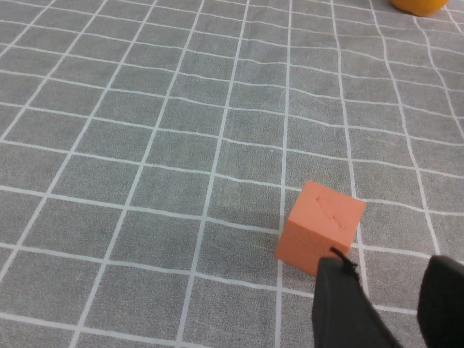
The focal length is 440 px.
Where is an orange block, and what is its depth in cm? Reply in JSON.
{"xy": [326, 211], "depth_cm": 23.0}
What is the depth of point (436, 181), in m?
0.311
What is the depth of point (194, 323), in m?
0.211
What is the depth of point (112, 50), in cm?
37.7
